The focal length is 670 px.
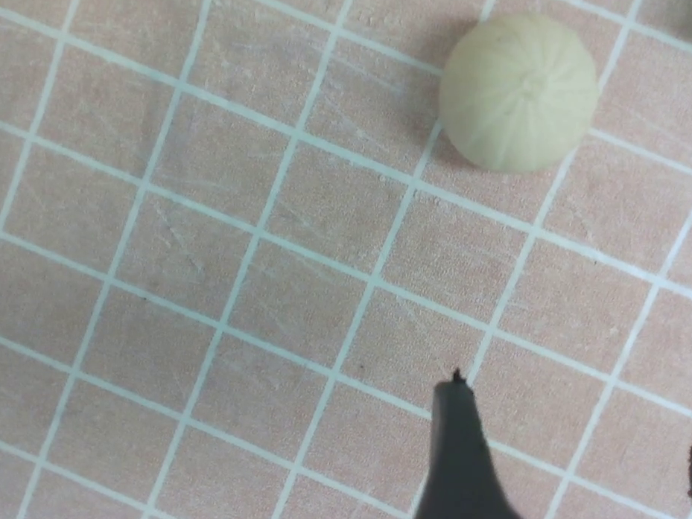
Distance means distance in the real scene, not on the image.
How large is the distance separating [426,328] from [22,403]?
166mm

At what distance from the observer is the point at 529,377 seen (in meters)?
0.259

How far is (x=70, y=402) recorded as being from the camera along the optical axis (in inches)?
10.61

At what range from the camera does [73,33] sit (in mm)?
261

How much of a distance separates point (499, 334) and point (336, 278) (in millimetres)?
66

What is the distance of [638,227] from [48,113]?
22.9 cm

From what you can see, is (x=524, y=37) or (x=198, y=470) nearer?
(x=524, y=37)

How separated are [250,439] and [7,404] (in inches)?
3.98

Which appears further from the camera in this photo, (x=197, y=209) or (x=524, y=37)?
(x=197, y=209)

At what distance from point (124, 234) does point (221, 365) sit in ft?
0.212

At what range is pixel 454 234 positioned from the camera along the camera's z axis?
10.16 inches

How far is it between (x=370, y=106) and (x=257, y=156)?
0.047 meters

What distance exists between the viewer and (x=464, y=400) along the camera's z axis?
105mm

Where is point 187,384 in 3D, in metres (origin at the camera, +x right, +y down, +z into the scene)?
(-0.063, 0.050, 0.267)

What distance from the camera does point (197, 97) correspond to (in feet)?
0.854

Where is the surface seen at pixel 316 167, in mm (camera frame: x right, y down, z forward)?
(-11, -35, 259)

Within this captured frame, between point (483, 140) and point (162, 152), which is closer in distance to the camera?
point (483, 140)

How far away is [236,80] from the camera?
10.21 inches

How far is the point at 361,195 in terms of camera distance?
25.9 centimetres

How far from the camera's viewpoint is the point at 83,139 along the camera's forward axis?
0.864 feet

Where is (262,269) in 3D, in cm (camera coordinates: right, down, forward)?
(-3.3, 0.4, 26.2)
